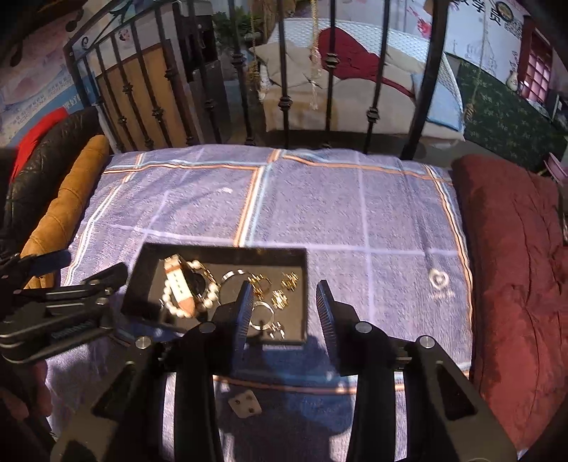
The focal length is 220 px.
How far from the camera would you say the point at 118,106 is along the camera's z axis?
1.869 ft

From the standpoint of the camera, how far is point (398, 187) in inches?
12.10

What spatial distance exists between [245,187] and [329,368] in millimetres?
267

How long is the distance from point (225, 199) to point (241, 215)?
0.04 metres

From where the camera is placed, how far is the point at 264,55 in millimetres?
868

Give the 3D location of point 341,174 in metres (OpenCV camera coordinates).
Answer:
(0.093, -0.088, 0.332)

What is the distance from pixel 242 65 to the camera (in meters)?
0.42

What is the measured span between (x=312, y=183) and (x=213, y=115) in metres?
0.43

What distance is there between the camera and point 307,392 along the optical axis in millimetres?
164

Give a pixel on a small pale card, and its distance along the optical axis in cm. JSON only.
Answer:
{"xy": [245, 403], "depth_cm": 15.6}

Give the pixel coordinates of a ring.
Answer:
(262, 314)

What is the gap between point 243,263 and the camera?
24.8 cm

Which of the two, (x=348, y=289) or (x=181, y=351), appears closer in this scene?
(x=181, y=351)

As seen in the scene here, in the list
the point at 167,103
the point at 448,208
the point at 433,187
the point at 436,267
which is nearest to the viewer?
the point at 436,267

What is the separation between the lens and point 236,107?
144.8cm

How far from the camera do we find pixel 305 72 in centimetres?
100.7

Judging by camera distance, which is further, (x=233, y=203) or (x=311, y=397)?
(x=233, y=203)

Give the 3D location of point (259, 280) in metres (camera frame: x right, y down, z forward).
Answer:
(-0.027, 0.058, 0.242)

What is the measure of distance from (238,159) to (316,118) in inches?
27.45
